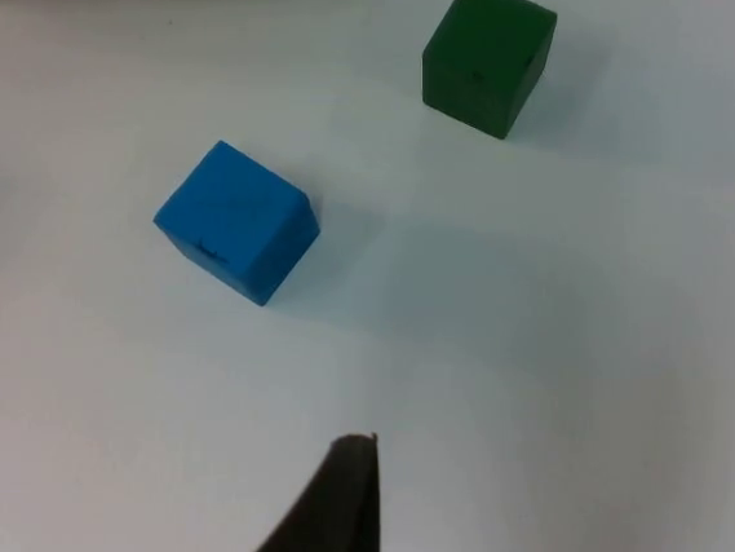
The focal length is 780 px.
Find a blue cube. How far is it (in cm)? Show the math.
Position in the image: (237, 220)
Edges: (186, 179), (296, 264)
Size in pixels = √((296 - 186)² + (264 - 179)²) = 139 px
True size ≈ 6.5 cm
Distance from the camera = focal length × true size / size in pixels = 780 × 6.5 / 139 = 36.5 cm
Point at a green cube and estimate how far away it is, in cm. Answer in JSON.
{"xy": [487, 56], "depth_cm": 36.5}
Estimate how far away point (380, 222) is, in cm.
39.2
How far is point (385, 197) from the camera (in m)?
0.40
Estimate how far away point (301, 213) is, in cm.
35.5
